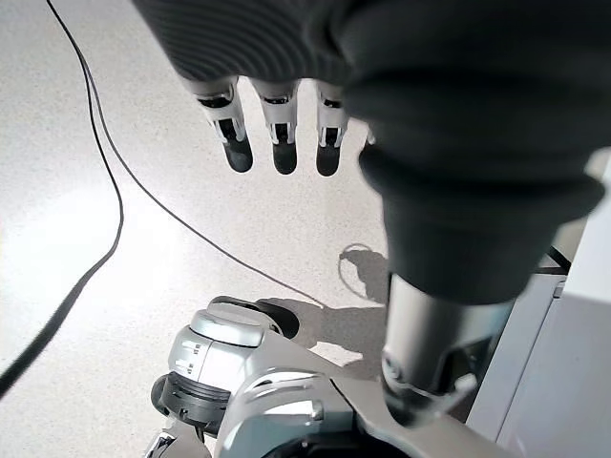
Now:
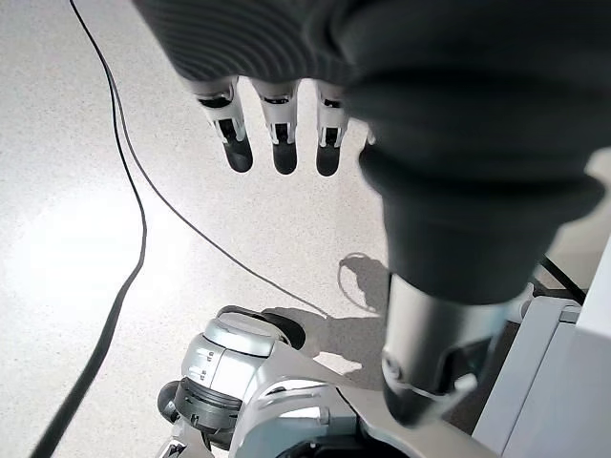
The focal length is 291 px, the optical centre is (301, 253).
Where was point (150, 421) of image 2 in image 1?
[144, 415]
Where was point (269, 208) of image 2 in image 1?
[257, 196]
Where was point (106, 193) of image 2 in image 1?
[86, 186]
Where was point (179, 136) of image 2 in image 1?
[159, 125]
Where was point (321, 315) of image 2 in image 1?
[317, 305]
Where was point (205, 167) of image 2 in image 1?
[188, 155]
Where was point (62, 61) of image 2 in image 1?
[34, 51]
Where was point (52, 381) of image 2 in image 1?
[42, 379]
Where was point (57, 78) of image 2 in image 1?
[30, 69]
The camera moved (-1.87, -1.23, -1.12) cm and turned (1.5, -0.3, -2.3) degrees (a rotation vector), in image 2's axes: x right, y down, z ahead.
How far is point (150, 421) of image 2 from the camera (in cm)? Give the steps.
Match in image 1: (144, 415)
Lens distortion: small
With the camera's turn undone = (144, 415) rotated by (-1.5, 0.3, 2.3) degrees = (137, 418)
Shift in x = 137 - 150 = -13 px
Pixels from centre = 137 - 301 = -164 px
Depth = (focal length * move right - pixels from centre * move ahead) / shift = (291 * (-1.87) - (-164) * (-1.12)) / (-13) = (-544.17 - 183.68) / (-13) = -727.85 / (-13) = 56.0 cm
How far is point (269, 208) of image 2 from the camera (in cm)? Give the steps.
Match in image 1: (257, 196)
Lens distortion: small
With the camera's turn undone = (257, 196) rotated by (-1.5, 0.3, 2.3) degrees = (261, 202)
Shift in x = 261 - 269 = -8 px, too small to triangulate
Depth ~ 69.0 cm
